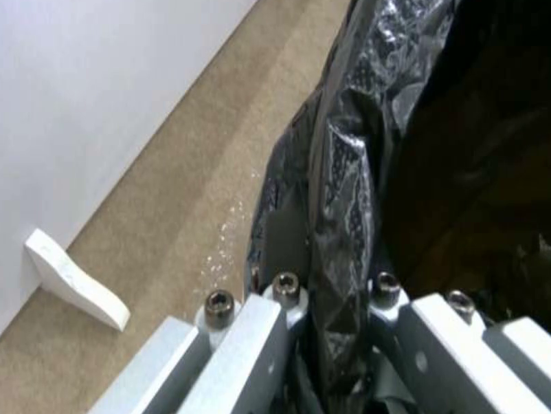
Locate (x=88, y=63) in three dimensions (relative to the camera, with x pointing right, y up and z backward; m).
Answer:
(-0.261, 0.150, -0.472)

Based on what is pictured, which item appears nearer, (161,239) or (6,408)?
(6,408)

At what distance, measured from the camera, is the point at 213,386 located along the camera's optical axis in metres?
0.071

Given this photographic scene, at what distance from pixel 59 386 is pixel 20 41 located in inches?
13.93

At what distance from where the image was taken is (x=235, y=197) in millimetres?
711

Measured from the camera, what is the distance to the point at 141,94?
62.5cm

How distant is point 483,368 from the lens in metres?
0.072

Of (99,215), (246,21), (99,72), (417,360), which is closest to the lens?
(417,360)

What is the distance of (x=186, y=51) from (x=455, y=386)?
2.475ft

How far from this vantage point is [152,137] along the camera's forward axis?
2.389ft

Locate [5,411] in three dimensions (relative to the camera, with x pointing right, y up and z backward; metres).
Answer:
(-0.368, -0.209, -0.464)

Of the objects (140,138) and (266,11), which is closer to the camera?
(140,138)

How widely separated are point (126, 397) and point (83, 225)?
596 millimetres

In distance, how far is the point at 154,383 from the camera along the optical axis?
7.6 centimetres

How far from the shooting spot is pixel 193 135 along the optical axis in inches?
29.91

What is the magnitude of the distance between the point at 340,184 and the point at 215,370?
5.3cm

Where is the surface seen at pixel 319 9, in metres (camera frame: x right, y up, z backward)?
(0.155, 0.514, -1.155)

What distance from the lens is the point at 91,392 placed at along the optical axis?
1.631 ft

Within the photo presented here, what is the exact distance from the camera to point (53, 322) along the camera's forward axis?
20.69 inches

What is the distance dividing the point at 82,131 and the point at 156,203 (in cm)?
18.5

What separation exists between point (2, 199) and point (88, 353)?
0.693 feet

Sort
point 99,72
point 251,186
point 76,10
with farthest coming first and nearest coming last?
point 251,186 > point 99,72 > point 76,10

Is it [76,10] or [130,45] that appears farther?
[130,45]
